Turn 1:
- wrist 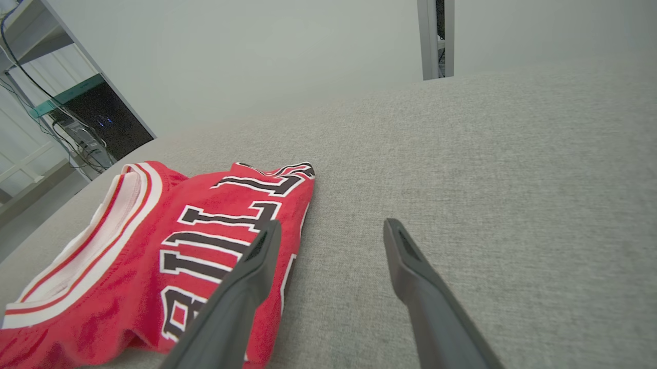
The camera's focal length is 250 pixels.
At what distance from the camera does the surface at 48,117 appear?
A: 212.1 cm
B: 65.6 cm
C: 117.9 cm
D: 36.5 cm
C
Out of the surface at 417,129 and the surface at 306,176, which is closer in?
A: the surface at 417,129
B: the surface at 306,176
B
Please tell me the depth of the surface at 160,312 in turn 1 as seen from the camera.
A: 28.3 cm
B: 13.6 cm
B
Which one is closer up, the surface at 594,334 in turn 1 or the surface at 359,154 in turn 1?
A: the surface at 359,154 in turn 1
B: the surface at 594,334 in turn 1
B
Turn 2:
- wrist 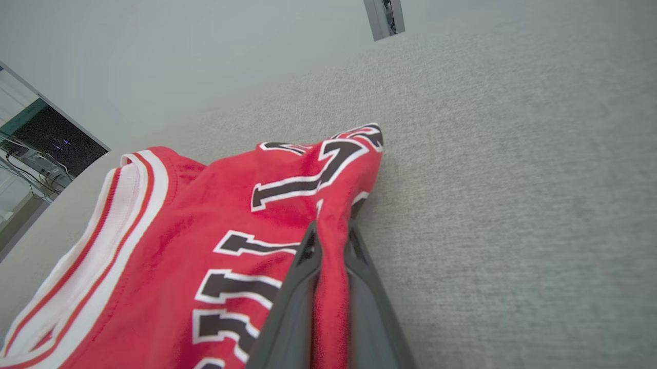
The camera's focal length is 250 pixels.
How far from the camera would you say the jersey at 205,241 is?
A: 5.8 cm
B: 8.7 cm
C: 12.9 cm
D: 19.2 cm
C
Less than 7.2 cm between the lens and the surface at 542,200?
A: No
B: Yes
A
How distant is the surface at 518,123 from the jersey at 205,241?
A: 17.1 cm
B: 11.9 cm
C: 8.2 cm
A
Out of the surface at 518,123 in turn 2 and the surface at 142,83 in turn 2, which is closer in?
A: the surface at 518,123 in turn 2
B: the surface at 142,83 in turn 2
A
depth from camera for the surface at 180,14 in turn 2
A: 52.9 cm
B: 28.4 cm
A
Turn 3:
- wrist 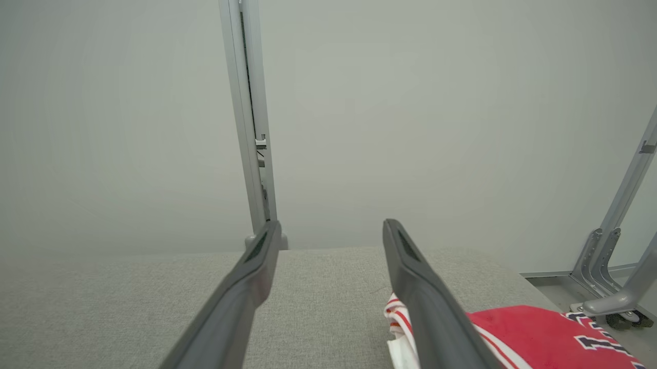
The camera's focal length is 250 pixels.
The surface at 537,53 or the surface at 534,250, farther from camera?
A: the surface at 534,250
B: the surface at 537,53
A
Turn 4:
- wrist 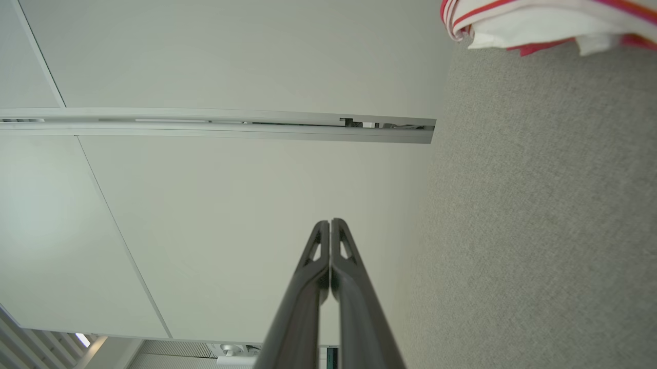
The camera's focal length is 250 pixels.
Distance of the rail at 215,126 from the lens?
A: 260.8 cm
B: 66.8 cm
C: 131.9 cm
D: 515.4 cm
B
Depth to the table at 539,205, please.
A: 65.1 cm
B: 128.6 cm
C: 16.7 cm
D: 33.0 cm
C
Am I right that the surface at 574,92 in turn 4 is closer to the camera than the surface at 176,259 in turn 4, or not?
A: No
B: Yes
B
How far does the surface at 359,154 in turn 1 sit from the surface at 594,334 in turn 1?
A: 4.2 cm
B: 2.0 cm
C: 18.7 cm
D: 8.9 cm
C
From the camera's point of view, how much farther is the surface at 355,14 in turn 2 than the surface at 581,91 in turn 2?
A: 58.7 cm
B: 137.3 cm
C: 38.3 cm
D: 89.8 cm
C
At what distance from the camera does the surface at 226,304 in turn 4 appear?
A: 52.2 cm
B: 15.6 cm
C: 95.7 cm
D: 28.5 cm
C
